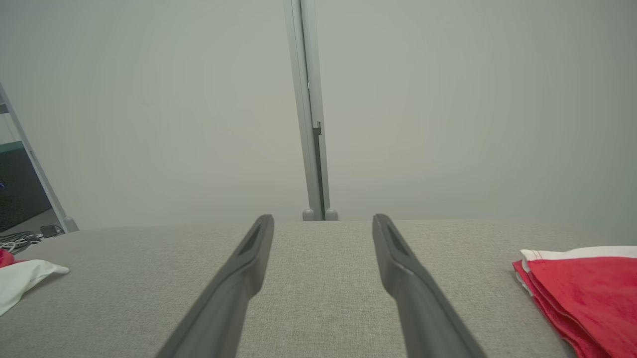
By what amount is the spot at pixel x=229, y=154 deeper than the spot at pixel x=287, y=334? Roughly 50.5 cm farther from the camera.
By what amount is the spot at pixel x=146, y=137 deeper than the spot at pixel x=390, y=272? Roughly 65.1 cm farther from the camera.
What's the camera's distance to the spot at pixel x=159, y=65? Roughly 64.6 cm.
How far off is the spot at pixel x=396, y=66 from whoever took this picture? It's 57.4 cm away.
